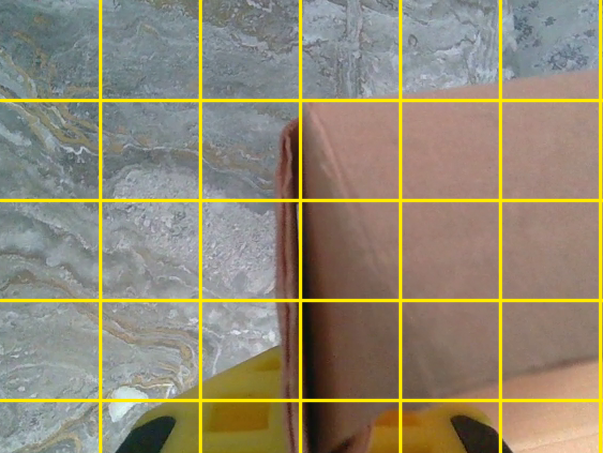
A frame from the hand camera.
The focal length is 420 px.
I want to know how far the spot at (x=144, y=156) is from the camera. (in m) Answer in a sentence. That's 0.238 m.
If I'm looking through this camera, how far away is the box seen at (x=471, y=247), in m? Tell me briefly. 0.059 m, roughly.
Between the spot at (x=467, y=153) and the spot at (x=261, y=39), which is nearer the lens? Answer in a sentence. It looks like the spot at (x=467, y=153) is nearer.
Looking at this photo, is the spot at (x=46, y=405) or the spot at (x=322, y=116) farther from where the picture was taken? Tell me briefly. The spot at (x=46, y=405).
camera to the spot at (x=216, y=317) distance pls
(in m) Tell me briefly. Approximately 0.277 m.
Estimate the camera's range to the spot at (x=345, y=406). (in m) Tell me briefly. Roughly 0.063 m from the viewpoint.
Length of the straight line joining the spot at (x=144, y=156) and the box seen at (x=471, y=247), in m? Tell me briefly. Close to 0.216 m.
